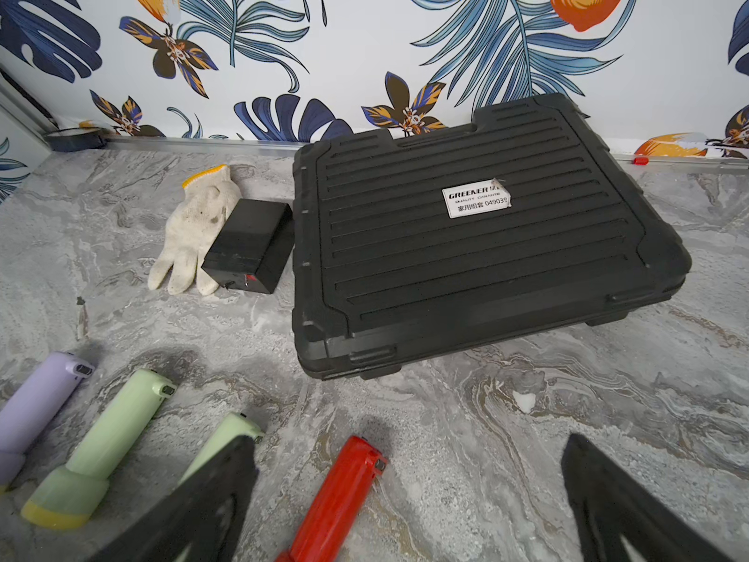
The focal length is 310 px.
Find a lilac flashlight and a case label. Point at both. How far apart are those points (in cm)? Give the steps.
Lilac flashlight: at (55, 391), depth ≈ 31.9 cm
Case label: at (476, 197), depth ≈ 33.1 cm
Offset in the image plane ≈ 46.9 cm
Depth offset = 33.1 - 31.9 = 1.2 cm
Straight-line distance = √(offset in the image plane² + depth offset²) = √(46.9² + 1.2²) = 46.9 cm
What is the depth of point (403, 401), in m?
0.310
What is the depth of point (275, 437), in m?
0.303
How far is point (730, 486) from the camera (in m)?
0.257
